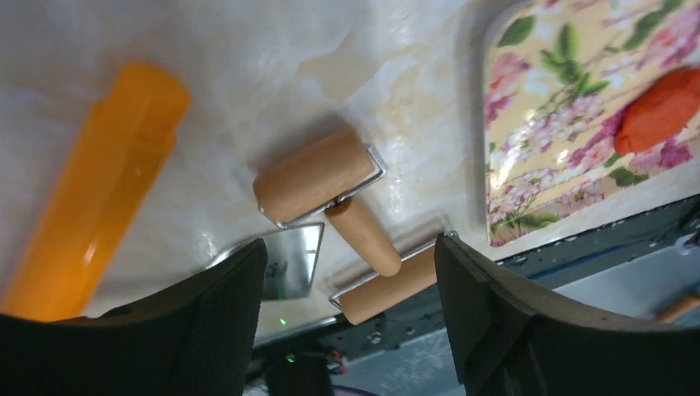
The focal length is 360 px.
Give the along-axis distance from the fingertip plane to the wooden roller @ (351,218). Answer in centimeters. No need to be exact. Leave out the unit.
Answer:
5
